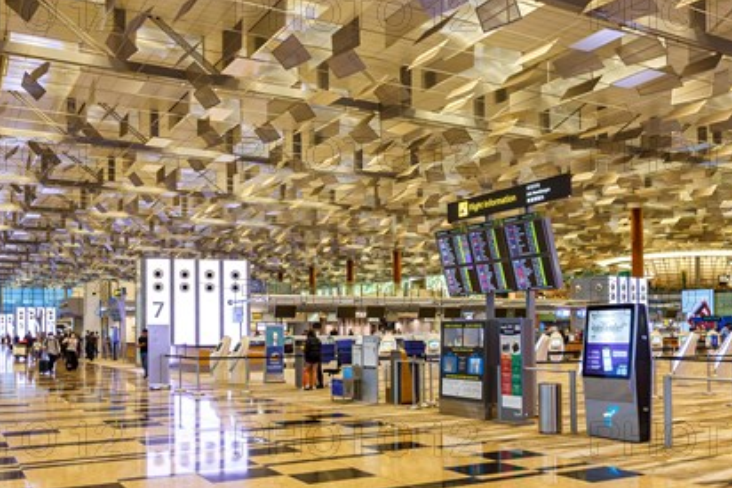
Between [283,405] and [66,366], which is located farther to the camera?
[66,366]

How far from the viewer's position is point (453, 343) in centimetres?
1300

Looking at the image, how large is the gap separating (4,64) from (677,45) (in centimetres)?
1041

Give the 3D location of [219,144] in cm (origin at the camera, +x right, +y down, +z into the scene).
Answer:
(-327, -223, 2041)

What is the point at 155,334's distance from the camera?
20745mm

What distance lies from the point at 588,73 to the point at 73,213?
22.1 meters

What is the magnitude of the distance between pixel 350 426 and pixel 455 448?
2.55 metres

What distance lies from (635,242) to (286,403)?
21.2m

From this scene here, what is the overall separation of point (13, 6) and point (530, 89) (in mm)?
9246

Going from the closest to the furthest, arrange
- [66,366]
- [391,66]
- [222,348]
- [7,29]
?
[7,29]
[391,66]
[222,348]
[66,366]

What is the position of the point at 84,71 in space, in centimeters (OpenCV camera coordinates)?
(-469, -288, 1526)

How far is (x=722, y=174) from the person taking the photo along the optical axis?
26144 millimetres

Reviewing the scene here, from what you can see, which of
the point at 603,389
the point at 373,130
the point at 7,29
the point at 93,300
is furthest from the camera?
the point at 93,300

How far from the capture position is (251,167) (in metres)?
24.5

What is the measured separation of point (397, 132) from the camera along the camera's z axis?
19.5 m

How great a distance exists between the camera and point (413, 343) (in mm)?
26430

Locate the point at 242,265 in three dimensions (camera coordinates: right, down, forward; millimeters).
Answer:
(-3590, 612, 26736)

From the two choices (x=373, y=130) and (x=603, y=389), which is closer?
(x=603, y=389)

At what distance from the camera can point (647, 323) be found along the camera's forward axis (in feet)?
33.5

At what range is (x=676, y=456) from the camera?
894cm

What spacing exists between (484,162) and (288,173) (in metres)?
5.79

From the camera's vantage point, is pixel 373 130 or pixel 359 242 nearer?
pixel 373 130

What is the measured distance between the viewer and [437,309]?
50577mm
